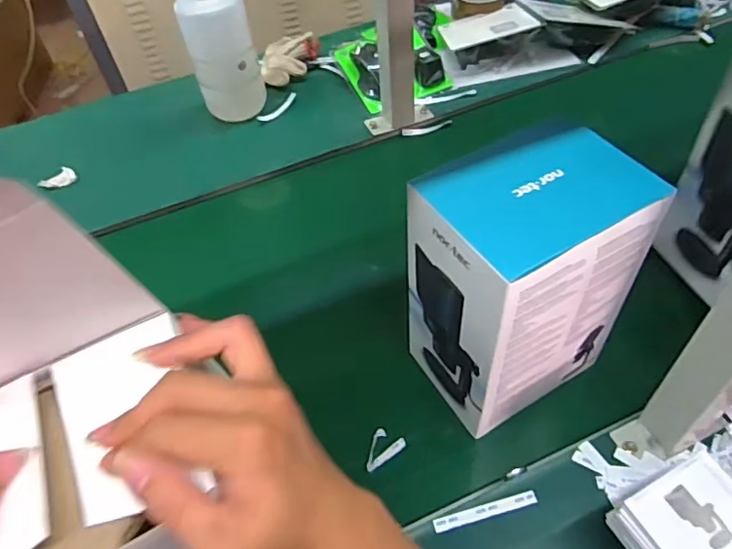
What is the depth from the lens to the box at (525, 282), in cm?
46.9
